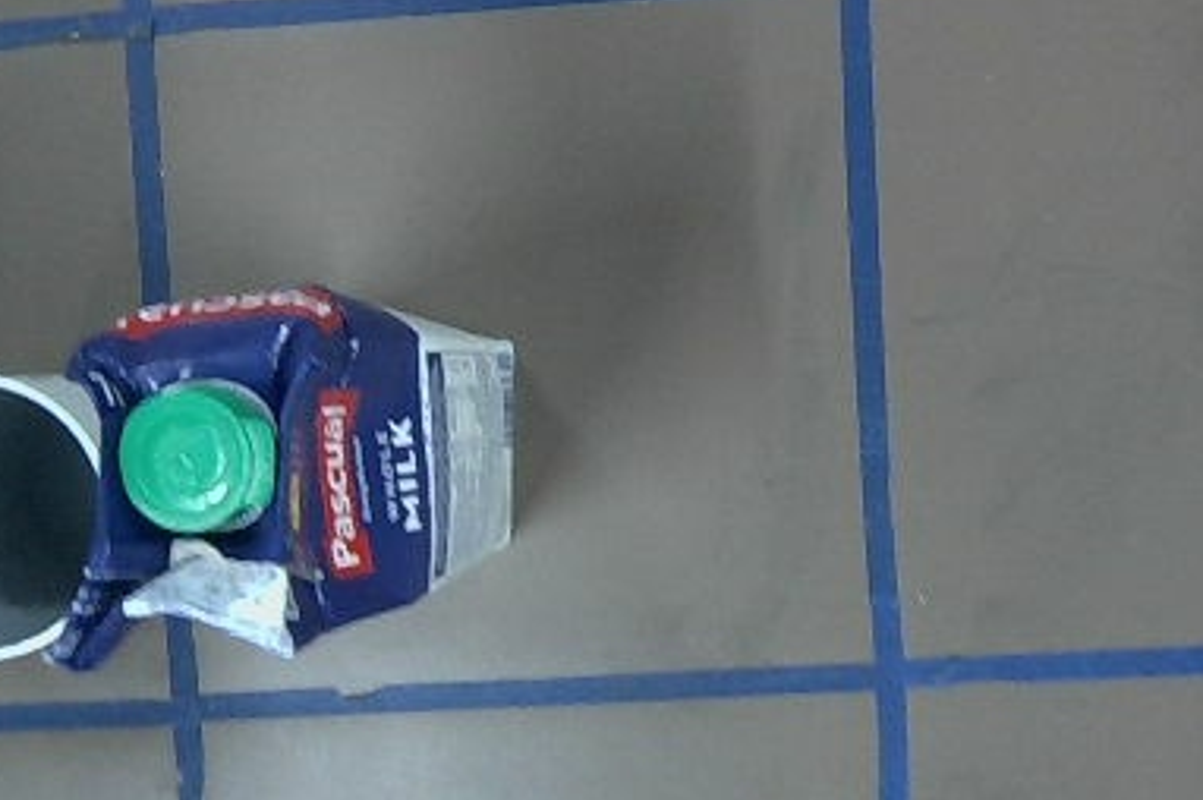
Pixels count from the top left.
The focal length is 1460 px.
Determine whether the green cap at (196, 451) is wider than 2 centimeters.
Yes
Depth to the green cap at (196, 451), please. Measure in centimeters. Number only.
30.6
